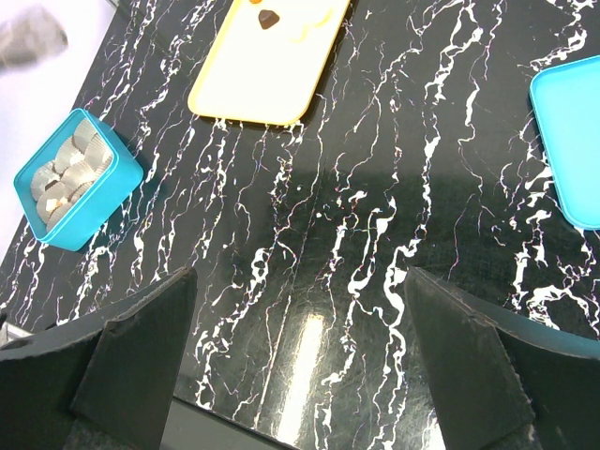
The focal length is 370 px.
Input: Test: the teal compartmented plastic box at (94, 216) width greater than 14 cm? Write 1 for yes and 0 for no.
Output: 1
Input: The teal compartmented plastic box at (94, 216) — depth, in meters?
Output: 0.581 m
